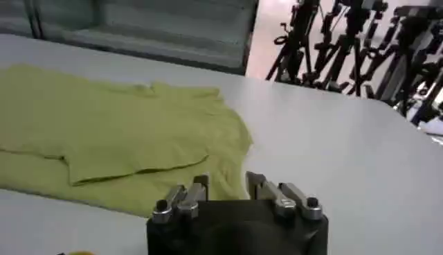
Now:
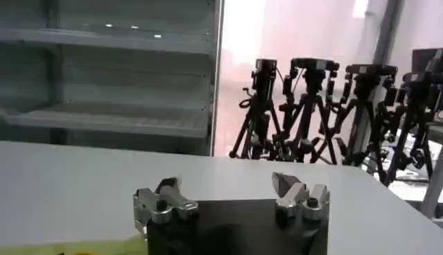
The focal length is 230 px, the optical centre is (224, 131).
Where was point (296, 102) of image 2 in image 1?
[333, 42]
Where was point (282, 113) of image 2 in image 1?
[317, 52]
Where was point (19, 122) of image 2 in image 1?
[74, 38]
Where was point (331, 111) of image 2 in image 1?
[367, 57]
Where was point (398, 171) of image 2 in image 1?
[421, 123]
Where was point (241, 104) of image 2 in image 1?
[276, 41]
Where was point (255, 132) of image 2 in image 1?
[286, 70]
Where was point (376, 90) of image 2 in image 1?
[422, 36]
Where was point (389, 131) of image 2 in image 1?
[423, 83]
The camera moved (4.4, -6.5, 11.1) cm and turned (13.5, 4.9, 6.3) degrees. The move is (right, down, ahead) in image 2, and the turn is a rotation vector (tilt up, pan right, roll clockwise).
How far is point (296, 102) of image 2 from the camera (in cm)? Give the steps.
Match in image 1: (333, 42)
Lens distortion: small
Without the rotation = (333, 42) rotated by (-13.5, -4.9, -6.3) degrees = (297, 93)
Shift in y = 93 - 102 = -9 px, too small to triangulate
Depth ≈ 123.6 cm
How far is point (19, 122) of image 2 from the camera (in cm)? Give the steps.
Match in image 1: (74, 38)
Lens distortion: small
Without the rotation = (74, 38) rotated by (-13.5, -4.9, -6.3) degrees = (48, 110)
Shift in x = 48 - 19 = 29 px
Pixels from centre = 48 - 224 = -176 px
Depth = (focal length × move right - pixels from centre × move ahead) / shift = (230 × 4.4 - (-176) × 11.1) / 29 = (1012 - (-1953.6)) / 29 = 2965.6 / 29 = 102.3 cm
